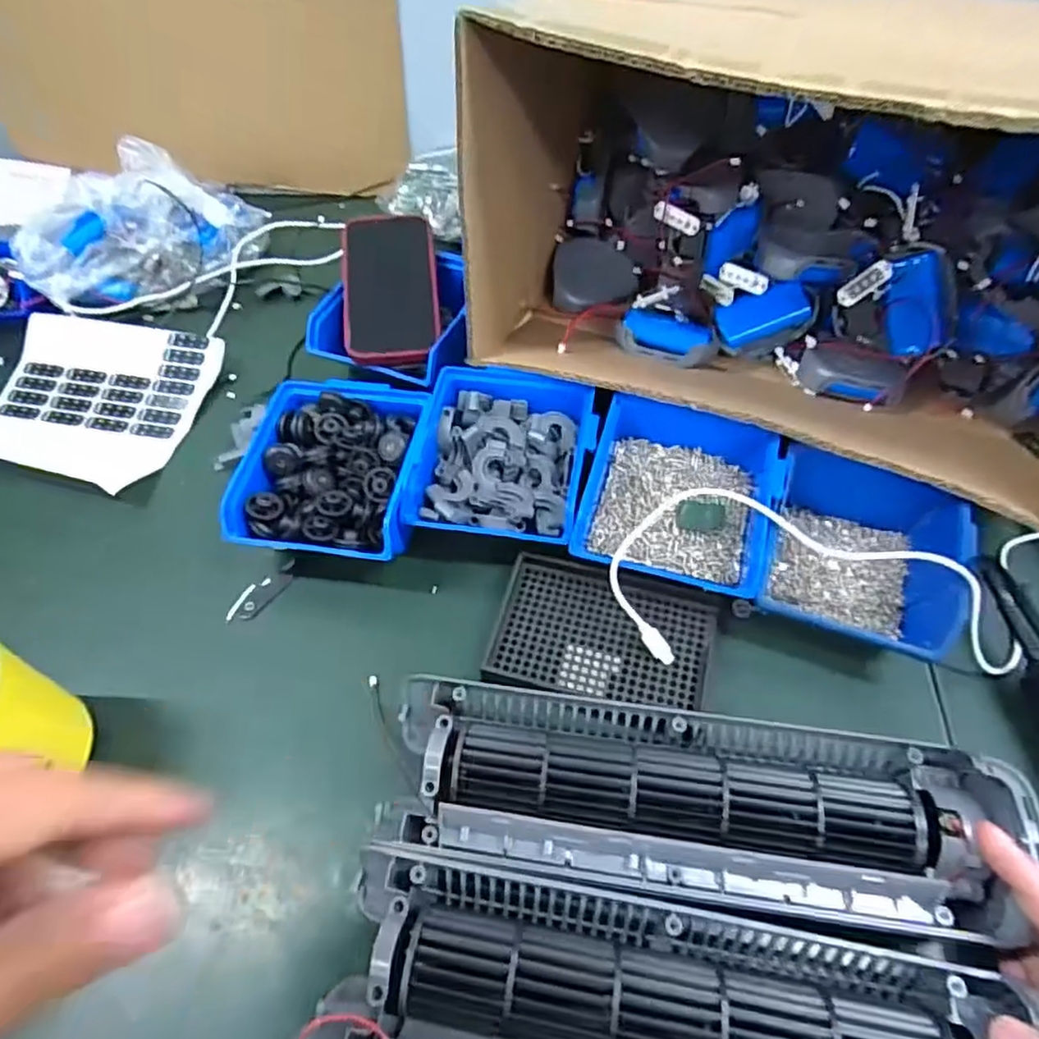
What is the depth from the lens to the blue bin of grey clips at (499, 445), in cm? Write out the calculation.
Opposite edges: (412, 444), (585, 466)
True span parallel to the image plane ≈ 12.4 cm
Span in the image = √((585 − 412)² + (466 − 444)²) = 174 px
Focal length ≈ 650 px
Distance = focal length × true span / span in the image = 650 × 12.4 / 174 = 46.3 cm
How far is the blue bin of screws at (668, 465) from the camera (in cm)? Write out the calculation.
Opposite edges: (595, 456), (778, 505)
True span parallel to the image plane ≈ 12.9 cm
Span in the image = √((778 − 595)² + (505 − 456)²) = 189 px
Distance = focal length × true span / span in the image = 650 × 12.9 / 189 = 44.4 cm
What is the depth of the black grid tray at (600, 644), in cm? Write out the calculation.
Opposite edges: (498, 614), (709, 659)
True span parallel to the image plane ≈ 13.7 cm
Span in the image = √((709 − 498)² + (659 − 614)²) = 216 px
Distance = focal length × true span / span in the image = 650 × 13.7 / 216 = 41.2 cm
